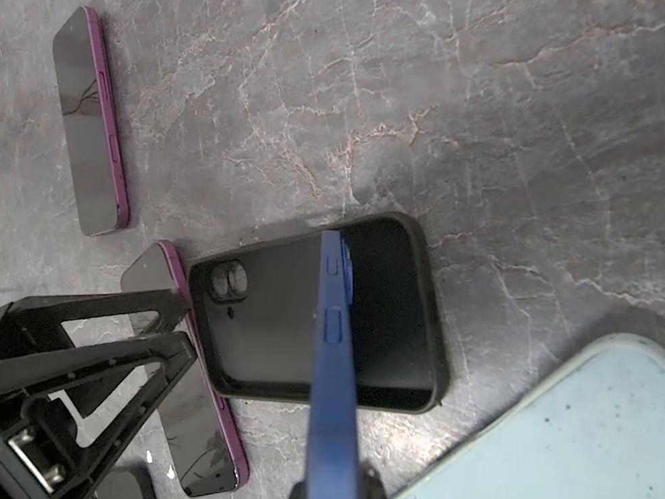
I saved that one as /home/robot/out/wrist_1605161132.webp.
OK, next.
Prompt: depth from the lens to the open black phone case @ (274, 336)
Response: 237 mm

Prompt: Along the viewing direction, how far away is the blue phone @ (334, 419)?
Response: 76 mm

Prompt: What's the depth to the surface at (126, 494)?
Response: 359 mm

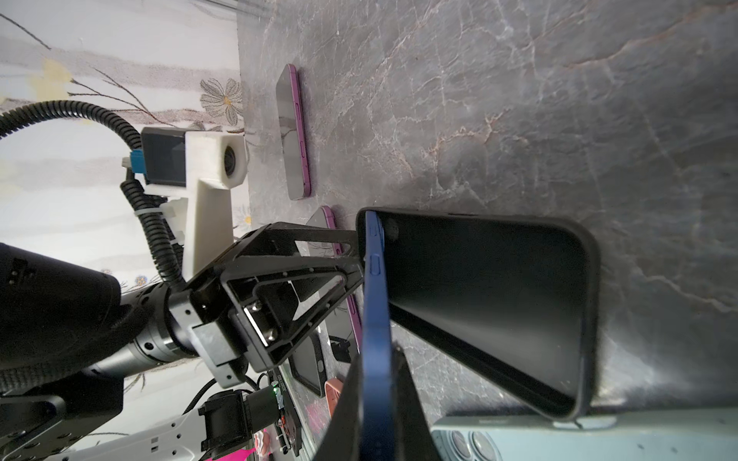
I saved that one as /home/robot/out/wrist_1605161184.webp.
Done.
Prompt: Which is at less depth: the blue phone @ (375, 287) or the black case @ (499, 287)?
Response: the blue phone

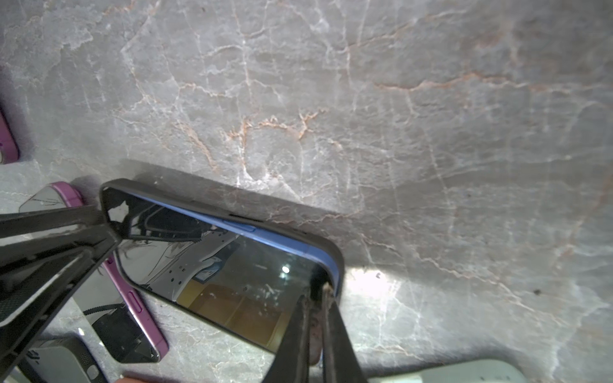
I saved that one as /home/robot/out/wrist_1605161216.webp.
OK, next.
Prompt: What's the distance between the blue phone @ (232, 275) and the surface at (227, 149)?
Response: 66 mm

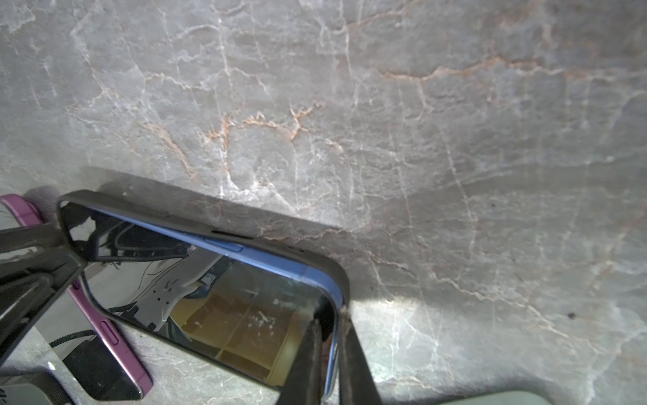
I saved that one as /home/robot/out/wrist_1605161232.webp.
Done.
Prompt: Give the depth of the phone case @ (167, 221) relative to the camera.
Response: 112 mm

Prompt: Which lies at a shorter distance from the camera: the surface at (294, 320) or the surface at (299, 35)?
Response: the surface at (299, 35)

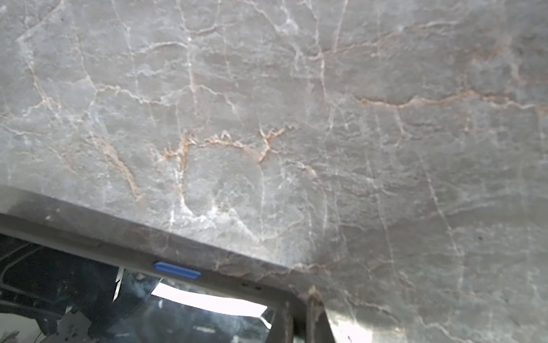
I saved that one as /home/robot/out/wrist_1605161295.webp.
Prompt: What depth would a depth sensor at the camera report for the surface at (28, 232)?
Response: 126 mm

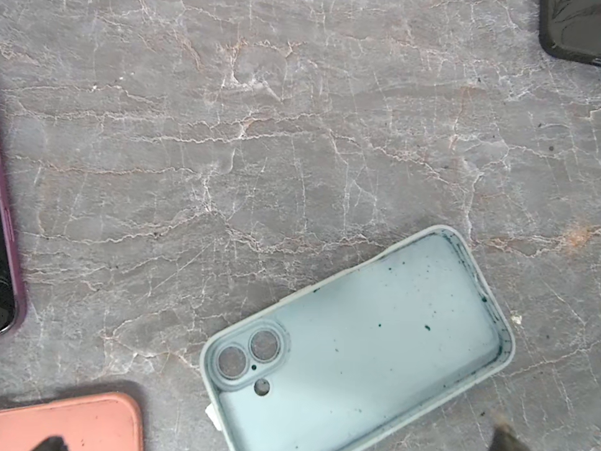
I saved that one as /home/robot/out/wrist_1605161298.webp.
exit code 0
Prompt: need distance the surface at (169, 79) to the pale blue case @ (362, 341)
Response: 174 mm

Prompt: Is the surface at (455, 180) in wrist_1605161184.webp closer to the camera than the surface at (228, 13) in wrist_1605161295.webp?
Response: no

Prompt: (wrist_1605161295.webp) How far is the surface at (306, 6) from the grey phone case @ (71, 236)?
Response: 122 mm

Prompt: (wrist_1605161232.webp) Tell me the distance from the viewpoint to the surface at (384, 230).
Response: 93 mm

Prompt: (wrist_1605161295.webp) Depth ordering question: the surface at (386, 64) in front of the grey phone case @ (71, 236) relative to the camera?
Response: yes

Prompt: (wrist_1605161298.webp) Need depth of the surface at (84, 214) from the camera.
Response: 219 mm

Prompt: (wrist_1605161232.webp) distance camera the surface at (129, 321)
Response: 148 mm

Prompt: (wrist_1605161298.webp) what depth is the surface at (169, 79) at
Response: 242 mm

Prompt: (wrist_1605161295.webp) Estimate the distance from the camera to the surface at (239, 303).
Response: 109 mm

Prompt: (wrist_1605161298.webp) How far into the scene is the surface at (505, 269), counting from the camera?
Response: 239 mm

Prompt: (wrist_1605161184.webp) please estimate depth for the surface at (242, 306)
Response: 150 mm

